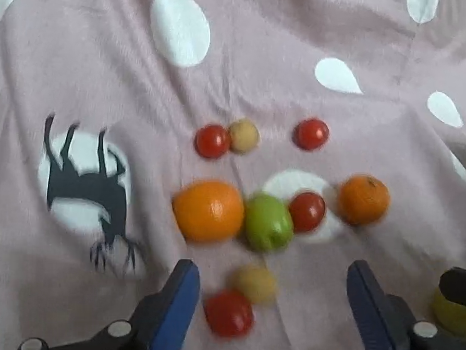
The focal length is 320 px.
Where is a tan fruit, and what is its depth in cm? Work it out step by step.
Position in the image: (244, 131)
Edges: (242, 119), (246, 152)
Size in pixels = sqrt((246 - 242)**2 + (152 - 119)**2) = 33 px
Actual size ~ 2.9 cm
Distance from the camera = focal length * actual size / size in pixels = 320 * 2.9 / 33 = 28.1 cm
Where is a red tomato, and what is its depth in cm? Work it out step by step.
Position in the image: (307, 208)
Edges: (303, 192), (313, 229)
Size in pixels = sqrt((313 - 303)**2 + (229 - 192)**2) = 38 px
Actual size ~ 2.7 cm
Distance from the camera = focal length * actual size / size in pixels = 320 * 2.7 / 38 = 22.7 cm
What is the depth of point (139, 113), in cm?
21.8
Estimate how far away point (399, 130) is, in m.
0.325
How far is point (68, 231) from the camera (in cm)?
16.4
